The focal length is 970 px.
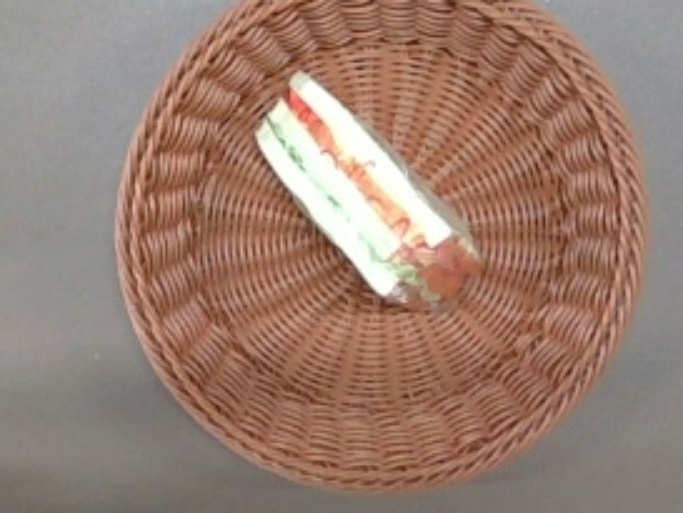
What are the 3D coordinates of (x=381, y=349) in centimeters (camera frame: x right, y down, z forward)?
(2.4, 5.7, 59.4)

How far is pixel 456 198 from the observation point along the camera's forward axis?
0.58 metres

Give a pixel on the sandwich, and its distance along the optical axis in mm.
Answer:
(366, 193), 495 mm

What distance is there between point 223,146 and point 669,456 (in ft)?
1.12

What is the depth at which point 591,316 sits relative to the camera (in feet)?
1.84

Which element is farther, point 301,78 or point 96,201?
point 96,201

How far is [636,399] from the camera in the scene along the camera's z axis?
613 mm

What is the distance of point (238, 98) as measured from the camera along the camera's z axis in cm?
57.3

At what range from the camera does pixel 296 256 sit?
1.930 ft

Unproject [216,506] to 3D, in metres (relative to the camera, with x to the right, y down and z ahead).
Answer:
(-0.082, 0.163, 0.618)

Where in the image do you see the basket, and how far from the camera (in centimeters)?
[216,349], 58.3 centimeters

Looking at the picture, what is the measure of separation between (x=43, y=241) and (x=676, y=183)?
38.6 cm

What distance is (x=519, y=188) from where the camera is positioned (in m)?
0.58

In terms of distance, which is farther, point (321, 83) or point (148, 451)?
point (148, 451)

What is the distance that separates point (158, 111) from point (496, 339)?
9.40 inches

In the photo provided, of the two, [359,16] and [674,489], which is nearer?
[359,16]

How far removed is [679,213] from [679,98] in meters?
0.07

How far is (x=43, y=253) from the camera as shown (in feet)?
1.97

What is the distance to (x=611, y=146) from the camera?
536 mm
